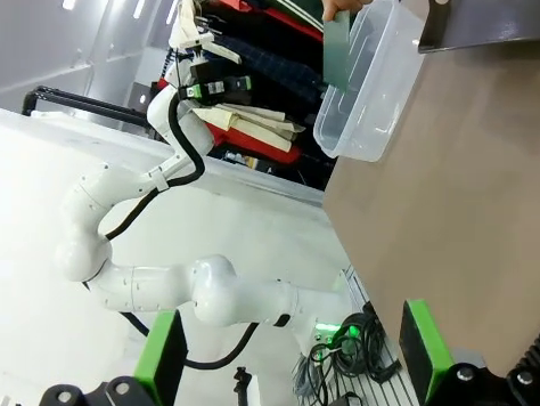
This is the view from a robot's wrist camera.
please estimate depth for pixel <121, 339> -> 232cm.
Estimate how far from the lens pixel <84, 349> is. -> 233cm.
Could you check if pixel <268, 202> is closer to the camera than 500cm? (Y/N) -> Y.
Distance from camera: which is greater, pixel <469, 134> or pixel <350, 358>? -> Pixel <350, 358>.
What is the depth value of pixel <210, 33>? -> 177cm.
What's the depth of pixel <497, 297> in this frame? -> 40cm.
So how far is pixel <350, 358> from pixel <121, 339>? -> 186cm.
